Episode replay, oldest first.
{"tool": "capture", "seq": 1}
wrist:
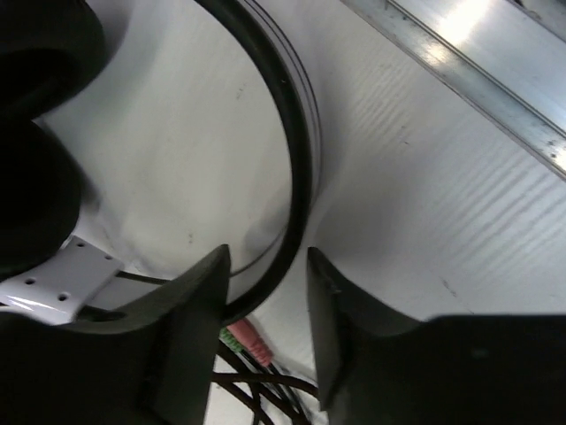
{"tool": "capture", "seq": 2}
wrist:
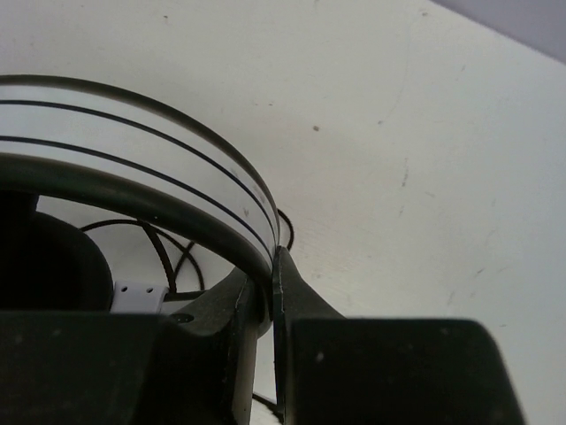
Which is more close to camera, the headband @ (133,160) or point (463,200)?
The headband @ (133,160).
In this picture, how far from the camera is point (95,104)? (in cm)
About 8.0 centimeters.
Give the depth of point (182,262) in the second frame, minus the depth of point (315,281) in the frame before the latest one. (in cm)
23.0 centimeters.
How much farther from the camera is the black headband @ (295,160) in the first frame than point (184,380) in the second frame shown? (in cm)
6.4 centimeters.
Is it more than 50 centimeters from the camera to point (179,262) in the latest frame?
No.
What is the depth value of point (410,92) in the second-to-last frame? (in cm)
About 11.9 centimeters.
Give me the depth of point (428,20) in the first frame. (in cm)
About 11.2 centimeters.
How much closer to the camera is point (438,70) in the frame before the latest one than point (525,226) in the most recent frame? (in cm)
26.8 centimeters.
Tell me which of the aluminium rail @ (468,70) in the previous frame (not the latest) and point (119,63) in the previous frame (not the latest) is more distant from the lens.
Point (119,63) in the previous frame (not the latest).
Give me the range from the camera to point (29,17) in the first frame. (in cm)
About 10.8 centimeters.
